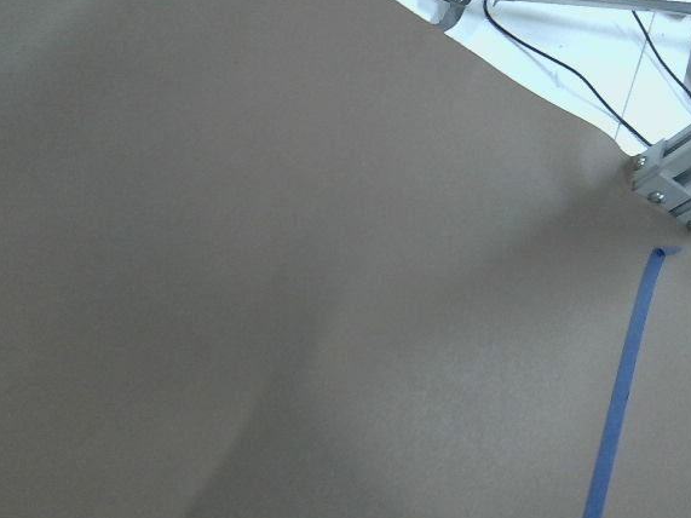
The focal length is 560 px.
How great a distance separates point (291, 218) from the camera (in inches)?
11.31

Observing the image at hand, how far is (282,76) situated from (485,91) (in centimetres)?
13.6

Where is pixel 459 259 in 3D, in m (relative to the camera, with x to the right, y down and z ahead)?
(0.063, 0.000, 0.310)

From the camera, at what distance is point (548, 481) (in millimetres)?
274

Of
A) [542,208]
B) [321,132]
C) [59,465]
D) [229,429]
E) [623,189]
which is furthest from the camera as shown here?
[623,189]

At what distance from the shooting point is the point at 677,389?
1.056 ft

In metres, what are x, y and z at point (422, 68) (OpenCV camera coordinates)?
(0.049, -0.121, 0.358)

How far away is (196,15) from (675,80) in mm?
546

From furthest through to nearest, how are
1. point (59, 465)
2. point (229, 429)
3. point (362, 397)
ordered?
1. point (362, 397)
2. point (229, 429)
3. point (59, 465)

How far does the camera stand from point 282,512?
0.231m

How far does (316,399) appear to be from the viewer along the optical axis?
0.834 ft

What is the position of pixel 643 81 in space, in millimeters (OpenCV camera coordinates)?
(319, -190, 603)

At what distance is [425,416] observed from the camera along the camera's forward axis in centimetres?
26.7

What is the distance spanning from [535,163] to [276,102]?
0.546 feet

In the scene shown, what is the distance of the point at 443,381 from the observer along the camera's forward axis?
10.93 inches

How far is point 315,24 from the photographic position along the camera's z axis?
0.344 metres

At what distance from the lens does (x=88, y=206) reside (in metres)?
0.257

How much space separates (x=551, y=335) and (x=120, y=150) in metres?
0.244

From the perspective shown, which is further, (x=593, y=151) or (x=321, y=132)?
(x=593, y=151)

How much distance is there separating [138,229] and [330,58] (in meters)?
0.157

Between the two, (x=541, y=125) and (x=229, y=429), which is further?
(x=541, y=125)

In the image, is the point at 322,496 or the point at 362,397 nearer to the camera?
the point at 322,496

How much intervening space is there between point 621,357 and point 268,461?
208 mm
